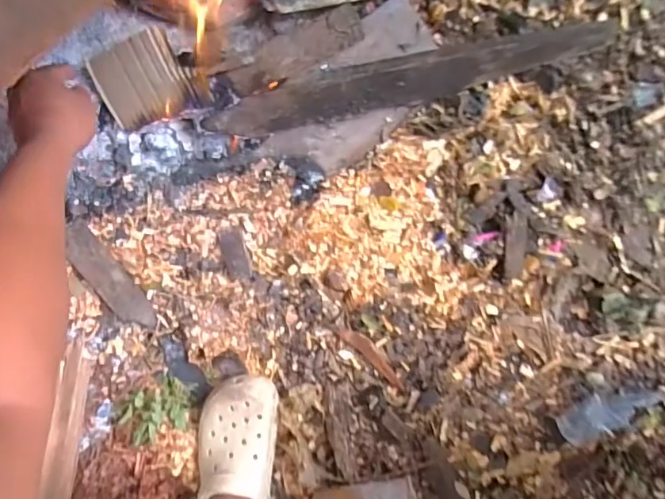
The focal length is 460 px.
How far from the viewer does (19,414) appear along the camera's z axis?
0.232 metres

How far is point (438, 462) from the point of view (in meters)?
0.639

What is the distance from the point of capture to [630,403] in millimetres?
629

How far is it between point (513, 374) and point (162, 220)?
52.4 cm

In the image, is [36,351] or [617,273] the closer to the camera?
[36,351]

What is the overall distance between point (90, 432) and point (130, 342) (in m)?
0.134

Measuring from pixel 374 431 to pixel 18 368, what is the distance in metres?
0.512

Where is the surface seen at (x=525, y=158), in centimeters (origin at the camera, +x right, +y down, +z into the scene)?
(26.2, -12.4, 62.7)

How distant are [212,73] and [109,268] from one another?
29.3 centimetres

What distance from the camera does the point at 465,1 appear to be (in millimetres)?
614

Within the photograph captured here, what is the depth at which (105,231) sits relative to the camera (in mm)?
603

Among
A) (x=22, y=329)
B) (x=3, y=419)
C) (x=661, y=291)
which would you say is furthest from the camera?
(x=661, y=291)

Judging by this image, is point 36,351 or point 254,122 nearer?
point 36,351

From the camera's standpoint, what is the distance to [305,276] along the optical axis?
63.9 cm

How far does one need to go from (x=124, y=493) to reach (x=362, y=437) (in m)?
0.336

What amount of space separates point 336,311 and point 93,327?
1.117 feet

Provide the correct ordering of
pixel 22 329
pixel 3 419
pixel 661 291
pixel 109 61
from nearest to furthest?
pixel 3 419 < pixel 22 329 < pixel 109 61 < pixel 661 291

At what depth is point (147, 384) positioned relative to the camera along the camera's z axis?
645 millimetres

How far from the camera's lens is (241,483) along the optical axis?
586 mm

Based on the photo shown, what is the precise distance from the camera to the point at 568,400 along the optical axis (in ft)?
2.078

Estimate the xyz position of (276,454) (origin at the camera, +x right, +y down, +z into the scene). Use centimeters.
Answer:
(-7.9, 28.8, 64.9)

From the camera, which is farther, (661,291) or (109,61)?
(661,291)

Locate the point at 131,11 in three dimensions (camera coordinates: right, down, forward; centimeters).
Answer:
(-24.6, -29.2, 55.7)
